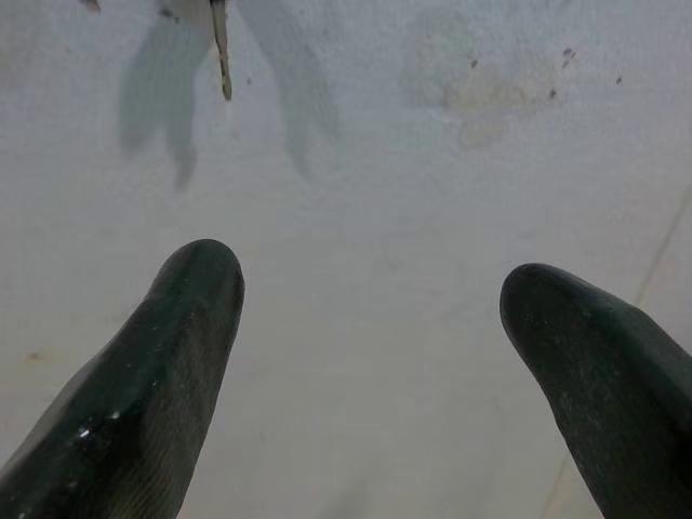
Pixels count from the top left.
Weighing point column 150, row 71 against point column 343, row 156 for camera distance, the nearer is point column 150, row 71.
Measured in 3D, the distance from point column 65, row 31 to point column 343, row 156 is one hundred sixty-eight millimetres.
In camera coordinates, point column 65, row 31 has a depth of two hundred twenty-four millimetres.
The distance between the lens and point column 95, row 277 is two hundred ninety-six millimetres.
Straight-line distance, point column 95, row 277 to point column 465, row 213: two hundred seventy-seven millimetres.
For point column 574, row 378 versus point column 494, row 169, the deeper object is point column 494, row 169.
